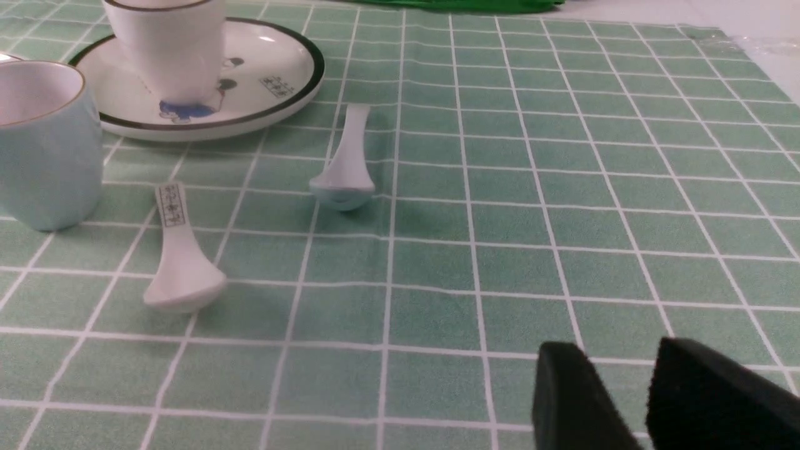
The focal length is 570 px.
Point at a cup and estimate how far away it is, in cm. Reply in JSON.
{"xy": [44, 144], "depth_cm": 28.4}
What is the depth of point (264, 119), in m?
0.39
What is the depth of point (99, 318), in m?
0.28
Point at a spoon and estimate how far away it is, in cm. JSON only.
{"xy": [344, 163], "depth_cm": 37.2}
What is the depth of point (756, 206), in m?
0.38
